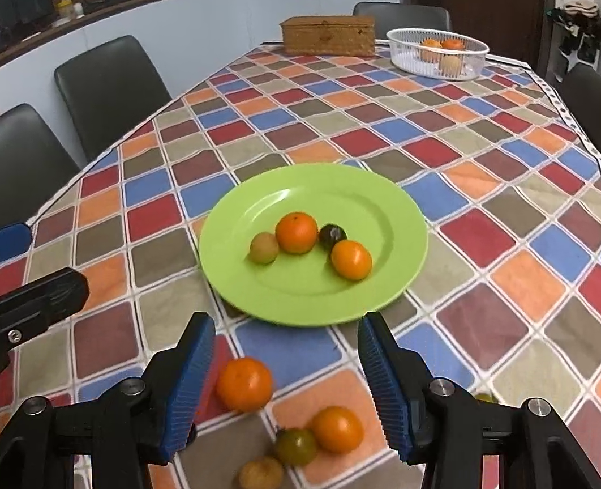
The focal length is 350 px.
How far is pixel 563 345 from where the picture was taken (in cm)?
23.3

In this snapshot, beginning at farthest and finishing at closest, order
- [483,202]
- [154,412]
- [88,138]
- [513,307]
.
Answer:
[88,138], [483,202], [513,307], [154,412]

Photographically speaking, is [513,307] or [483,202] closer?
[513,307]

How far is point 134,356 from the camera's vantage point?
26.4 cm

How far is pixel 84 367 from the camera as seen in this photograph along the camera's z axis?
0.833 ft

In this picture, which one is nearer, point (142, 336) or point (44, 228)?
point (142, 336)

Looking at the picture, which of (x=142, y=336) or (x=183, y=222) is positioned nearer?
(x=142, y=336)

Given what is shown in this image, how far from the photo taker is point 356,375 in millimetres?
246

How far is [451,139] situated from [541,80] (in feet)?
1.732

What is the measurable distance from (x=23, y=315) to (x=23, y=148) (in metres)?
0.853

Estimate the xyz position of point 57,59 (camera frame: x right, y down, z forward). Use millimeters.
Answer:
(-748, -563, 769)

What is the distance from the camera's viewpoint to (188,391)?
0.091 m

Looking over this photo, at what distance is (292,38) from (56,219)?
753 millimetres

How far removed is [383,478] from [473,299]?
0.171 m

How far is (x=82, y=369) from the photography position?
9.95 inches

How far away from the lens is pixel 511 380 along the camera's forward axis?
0.223 m

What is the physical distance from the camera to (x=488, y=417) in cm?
7.2

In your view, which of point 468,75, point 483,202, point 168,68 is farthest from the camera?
point 168,68

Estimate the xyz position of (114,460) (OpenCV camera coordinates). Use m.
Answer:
(-0.037, 0.045, 0.054)

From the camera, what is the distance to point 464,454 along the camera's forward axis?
58mm

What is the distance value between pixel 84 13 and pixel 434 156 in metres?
1.548

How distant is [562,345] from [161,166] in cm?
54.7

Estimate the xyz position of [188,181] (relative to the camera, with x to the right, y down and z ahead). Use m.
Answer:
(-0.150, -0.084, 0.446)
